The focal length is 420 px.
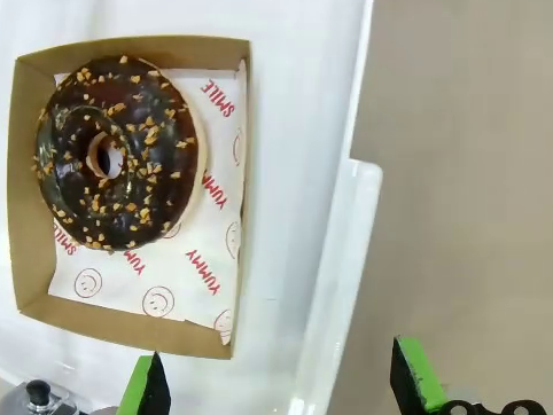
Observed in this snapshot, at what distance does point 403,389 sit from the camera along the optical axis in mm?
117

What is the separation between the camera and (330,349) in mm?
186

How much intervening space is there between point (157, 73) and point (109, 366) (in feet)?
0.55

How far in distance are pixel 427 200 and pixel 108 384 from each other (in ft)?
0.68

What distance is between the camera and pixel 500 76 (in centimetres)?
18.1

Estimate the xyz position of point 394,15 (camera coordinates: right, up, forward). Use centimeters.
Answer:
(5.8, 9.5, 18.5)

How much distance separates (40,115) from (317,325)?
0.17 metres

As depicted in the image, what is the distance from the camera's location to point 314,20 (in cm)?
18.1

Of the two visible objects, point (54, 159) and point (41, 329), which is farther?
point (41, 329)

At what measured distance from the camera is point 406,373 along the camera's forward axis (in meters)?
0.12

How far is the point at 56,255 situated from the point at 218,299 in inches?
3.98

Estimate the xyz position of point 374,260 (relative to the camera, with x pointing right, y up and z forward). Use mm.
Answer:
(49, -26, 201)

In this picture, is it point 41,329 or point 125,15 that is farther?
point 41,329

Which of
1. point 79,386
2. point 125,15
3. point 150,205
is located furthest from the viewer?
point 79,386

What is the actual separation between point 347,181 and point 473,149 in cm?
7.0

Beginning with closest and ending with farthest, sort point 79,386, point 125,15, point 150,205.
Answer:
point 150,205 < point 125,15 < point 79,386

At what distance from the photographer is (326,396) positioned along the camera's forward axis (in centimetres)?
19.0

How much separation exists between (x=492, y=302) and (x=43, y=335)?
0.887 feet

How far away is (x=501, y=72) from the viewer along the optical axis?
0.18 m

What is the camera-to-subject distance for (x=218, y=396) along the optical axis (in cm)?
21.4

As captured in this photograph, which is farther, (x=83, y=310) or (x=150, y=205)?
(x=83, y=310)

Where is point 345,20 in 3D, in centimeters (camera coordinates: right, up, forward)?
(3.2, 8.6, 17.6)

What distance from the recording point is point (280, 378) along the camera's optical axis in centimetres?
20.8
